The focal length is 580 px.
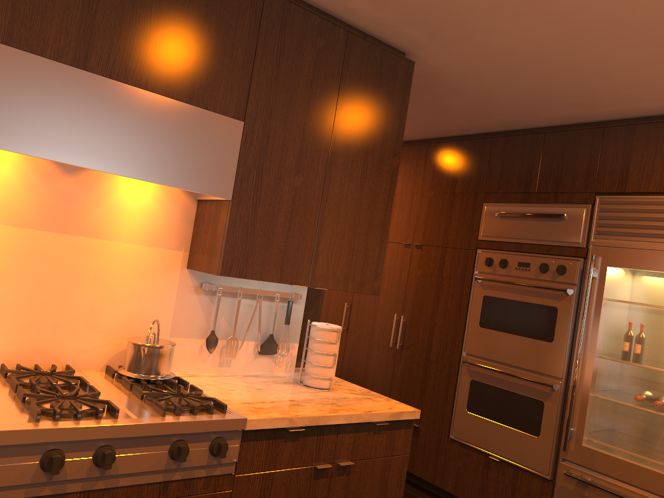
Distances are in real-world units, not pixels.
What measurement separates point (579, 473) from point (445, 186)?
6.86ft

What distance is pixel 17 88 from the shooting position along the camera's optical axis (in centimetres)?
179

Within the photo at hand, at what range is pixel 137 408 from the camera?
1883mm

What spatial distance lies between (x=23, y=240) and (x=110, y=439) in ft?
2.84

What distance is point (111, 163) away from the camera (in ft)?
6.52

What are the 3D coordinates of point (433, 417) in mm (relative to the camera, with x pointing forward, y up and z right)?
(4054, -1191, 715)

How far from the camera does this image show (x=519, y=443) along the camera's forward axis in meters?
3.51

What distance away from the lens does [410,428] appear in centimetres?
254

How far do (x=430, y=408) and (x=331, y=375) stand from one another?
170cm

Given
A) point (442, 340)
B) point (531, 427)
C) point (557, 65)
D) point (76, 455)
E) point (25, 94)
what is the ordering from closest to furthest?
point (76, 455)
point (25, 94)
point (557, 65)
point (531, 427)
point (442, 340)

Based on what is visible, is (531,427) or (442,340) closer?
(531,427)

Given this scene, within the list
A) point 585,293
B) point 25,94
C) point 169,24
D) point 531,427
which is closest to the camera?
point 25,94

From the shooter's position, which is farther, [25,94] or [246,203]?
[246,203]

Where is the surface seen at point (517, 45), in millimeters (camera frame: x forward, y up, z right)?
(2584, 916, 832)

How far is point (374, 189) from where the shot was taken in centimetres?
276

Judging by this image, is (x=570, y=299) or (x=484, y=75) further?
(x=570, y=299)

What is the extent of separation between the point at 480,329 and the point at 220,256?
2173 millimetres

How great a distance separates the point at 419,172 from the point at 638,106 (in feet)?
5.58

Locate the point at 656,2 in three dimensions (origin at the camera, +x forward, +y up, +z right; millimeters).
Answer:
(2056, 882, 1160)

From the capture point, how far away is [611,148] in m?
3.34

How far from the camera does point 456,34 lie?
2.58 meters

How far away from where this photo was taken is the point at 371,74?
270 cm

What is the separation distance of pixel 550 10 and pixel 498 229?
5.95 ft
